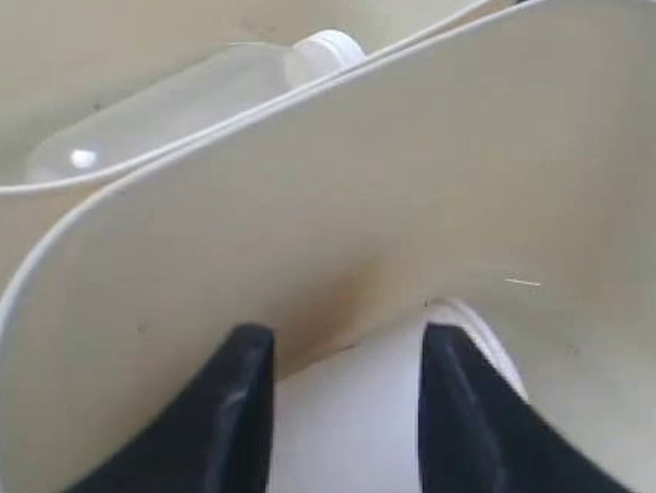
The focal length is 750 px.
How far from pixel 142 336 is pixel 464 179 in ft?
0.432

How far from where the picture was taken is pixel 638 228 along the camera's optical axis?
0.293 meters

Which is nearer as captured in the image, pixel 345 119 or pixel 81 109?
pixel 345 119

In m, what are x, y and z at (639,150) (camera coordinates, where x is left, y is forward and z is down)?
(-0.116, 0.275, -0.036)

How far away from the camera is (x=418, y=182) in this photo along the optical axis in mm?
251

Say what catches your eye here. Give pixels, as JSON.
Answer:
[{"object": "white paper cup", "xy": [350, 440]}, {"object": "clear bottle", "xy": [176, 112]}]

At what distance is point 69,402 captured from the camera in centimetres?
17.0

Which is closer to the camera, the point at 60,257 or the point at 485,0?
the point at 60,257

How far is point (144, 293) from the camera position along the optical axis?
0.187 m

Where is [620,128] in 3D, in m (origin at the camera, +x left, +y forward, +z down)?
(-0.108, 0.272, -0.043)

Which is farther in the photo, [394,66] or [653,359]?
[653,359]

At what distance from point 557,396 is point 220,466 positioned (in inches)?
9.67

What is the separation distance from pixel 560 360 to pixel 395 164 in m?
0.129

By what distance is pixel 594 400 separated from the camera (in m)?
0.301

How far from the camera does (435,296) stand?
318mm

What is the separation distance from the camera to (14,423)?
13.8 cm

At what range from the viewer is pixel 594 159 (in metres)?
0.285

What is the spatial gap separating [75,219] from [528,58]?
154mm
